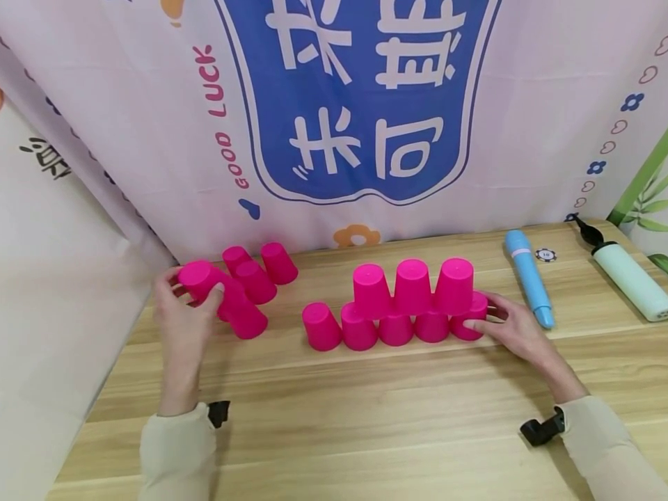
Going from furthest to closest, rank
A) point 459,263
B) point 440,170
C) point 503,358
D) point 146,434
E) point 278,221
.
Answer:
point 278,221 > point 440,170 > point 503,358 > point 459,263 > point 146,434

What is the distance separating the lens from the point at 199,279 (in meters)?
0.459

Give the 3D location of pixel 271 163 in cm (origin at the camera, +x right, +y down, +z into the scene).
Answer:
(-10.8, -17.0, 60.4)

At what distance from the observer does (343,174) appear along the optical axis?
62.1cm

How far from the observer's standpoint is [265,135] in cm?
56.2

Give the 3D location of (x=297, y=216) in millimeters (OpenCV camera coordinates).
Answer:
(-73, -76, 689)

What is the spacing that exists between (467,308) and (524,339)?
89 millimetres

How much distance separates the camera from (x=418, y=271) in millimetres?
457

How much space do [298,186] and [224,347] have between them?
0.346m

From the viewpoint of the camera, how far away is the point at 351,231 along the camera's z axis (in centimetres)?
72.6

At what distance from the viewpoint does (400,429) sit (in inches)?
17.69

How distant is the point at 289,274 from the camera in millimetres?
693

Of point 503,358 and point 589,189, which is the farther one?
point 589,189

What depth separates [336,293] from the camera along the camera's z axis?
646 millimetres

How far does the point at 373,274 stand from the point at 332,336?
163 mm

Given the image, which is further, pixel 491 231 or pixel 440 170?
pixel 491 231

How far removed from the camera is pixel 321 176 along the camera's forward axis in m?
0.617

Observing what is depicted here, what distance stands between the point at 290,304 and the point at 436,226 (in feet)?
1.192

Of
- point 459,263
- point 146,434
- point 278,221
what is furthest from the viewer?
point 278,221

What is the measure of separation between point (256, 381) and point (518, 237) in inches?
22.52

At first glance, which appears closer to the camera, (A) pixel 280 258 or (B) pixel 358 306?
(B) pixel 358 306

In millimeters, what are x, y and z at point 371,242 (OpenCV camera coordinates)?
(85, -20, 748)

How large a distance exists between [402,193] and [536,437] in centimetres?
47.9
